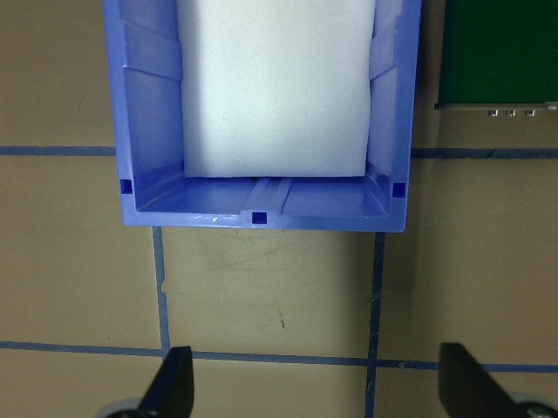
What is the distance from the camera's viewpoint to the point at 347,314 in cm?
41.5

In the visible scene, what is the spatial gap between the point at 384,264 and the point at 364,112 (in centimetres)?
15.2

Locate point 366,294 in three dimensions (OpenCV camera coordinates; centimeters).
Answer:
(8.5, 8.7, 40.8)

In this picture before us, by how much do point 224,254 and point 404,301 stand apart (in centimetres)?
18.9

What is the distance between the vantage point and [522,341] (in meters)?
0.405

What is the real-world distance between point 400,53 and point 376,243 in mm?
200

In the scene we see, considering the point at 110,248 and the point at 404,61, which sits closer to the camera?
the point at 404,61

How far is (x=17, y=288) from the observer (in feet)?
1.457

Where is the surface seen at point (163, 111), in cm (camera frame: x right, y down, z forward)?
(-9.3, -7.7, 31.5)

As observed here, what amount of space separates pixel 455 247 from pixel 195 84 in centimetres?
28.4

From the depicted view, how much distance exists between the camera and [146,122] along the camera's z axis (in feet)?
0.939

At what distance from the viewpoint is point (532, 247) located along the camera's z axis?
0.382m

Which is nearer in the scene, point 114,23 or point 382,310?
point 114,23

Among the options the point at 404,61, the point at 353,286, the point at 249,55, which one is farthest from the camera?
the point at 353,286

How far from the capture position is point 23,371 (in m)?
0.471

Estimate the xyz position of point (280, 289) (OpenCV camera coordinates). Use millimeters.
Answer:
(-2, 83, 416)

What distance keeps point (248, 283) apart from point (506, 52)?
30.2 cm

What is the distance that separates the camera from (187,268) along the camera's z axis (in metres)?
0.419

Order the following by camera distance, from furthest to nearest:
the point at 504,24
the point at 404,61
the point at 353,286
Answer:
the point at 353,286
the point at 504,24
the point at 404,61

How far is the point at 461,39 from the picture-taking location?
29.2cm

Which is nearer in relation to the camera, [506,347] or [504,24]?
[504,24]

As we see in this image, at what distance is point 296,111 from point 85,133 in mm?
210

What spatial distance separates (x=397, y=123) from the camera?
25.1 cm
